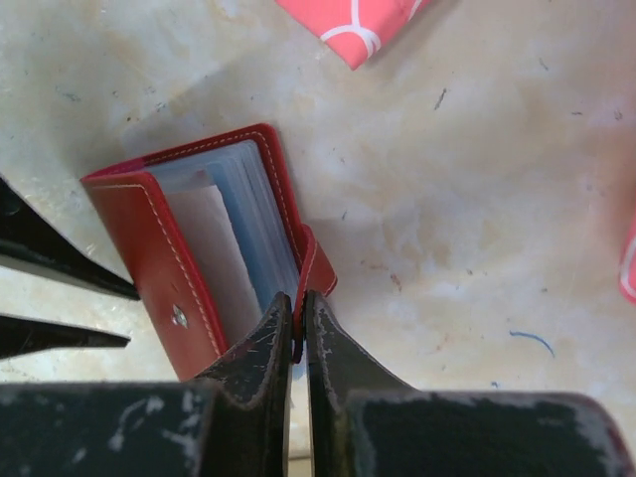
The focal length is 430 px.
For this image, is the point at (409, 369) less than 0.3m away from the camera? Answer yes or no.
Yes
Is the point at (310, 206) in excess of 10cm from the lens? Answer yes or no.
Yes
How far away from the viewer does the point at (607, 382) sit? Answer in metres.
0.176m
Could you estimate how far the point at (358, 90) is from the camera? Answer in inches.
5.9in
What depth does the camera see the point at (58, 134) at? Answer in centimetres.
18.1cm
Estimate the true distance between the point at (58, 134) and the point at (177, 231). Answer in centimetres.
9.6cm
